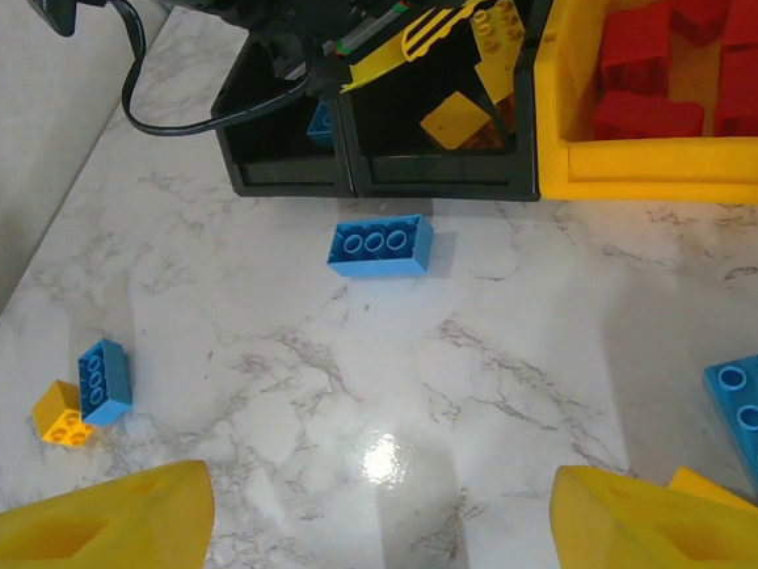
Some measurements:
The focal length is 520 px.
In this frame, does nudging the blue lego near (104,366) right put more distance between it and the gripper? (Y/N)
N.
Is the small blue brick near (319,130) to the right of the blue lego near (104,366) or to the left of it, in the image?
right
For the long blue plastic brick near (392,247) to reach the location of the blue lego near (104,366), what distances along the camera's left/right, up/down and forward/back are needed? Answer in cm. Count right and up and forward as positive.
(-22.9, -8.8, +9.2)
